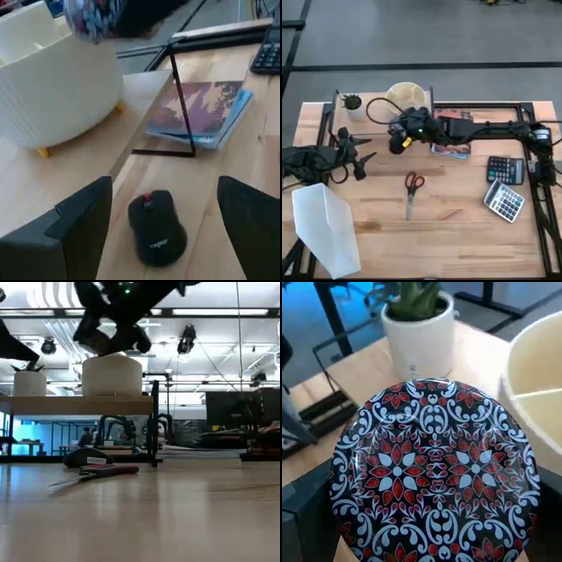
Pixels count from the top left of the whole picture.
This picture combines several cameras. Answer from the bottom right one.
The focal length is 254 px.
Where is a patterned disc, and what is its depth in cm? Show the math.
Location: (432, 468)
Edges: (330, 470), (536, 470)
Apparent size = 536 - 330 = 206 px
Physical size ≈ 6.0 cm
Distance from the camera = focal length · physical size / apparent size = 254 · 6.0 / 206 = 7.4 cm
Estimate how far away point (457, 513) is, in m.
0.069
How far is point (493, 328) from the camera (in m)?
1.979
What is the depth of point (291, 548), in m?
0.059
